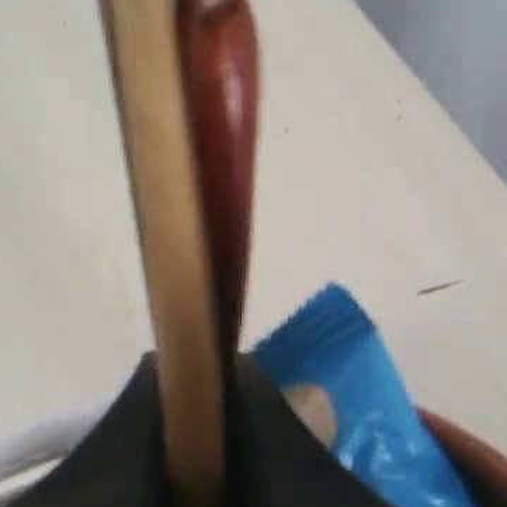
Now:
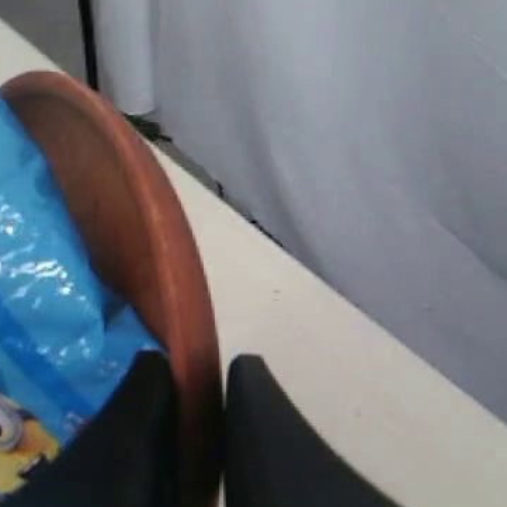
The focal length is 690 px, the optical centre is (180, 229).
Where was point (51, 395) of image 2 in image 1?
moved
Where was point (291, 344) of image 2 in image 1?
out of view
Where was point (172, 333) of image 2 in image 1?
moved
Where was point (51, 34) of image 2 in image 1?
out of view
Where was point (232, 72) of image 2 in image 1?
[387, 2]
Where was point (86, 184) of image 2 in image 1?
moved
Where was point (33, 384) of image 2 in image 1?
moved
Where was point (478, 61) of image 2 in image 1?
out of view
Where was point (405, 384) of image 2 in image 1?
out of view
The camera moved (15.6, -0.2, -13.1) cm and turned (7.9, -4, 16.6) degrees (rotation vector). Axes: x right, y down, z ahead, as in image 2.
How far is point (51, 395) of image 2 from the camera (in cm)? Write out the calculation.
Match in image 1: it moved, so can't triangulate
Depth by eye ≈ 12.6 cm
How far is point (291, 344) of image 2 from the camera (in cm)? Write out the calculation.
Match in image 1: out of view, so can't triangulate
Depth by eye ≈ 38.5 cm
